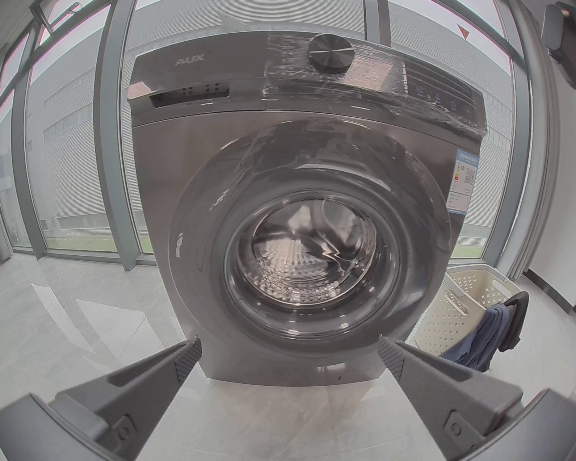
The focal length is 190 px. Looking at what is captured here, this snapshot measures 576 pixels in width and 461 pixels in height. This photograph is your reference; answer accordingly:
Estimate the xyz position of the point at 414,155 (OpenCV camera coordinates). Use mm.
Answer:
(182, -111, 234)

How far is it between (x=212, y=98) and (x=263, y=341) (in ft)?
1.43

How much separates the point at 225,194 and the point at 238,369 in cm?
48.2

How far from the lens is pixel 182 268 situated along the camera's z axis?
0.886ft

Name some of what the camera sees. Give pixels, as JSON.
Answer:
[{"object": "washer door", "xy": [311, 258]}]

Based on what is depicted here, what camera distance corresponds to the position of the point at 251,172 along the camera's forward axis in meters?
0.25

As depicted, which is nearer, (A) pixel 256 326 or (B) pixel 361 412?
(A) pixel 256 326

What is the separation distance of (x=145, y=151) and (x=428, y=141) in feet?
1.38

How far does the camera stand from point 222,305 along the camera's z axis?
30.9 cm

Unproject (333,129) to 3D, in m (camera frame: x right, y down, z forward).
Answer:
(0.059, -0.133, 0.229)

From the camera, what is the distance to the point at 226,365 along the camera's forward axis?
434 millimetres

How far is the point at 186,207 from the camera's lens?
236mm

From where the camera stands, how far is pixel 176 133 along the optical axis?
8.89 inches

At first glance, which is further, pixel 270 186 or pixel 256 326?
pixel 256 326

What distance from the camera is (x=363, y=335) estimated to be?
1.117ft

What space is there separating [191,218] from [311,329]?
0.32m

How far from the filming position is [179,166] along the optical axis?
0.802 feet

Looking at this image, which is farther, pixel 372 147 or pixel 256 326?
pixel 256 326
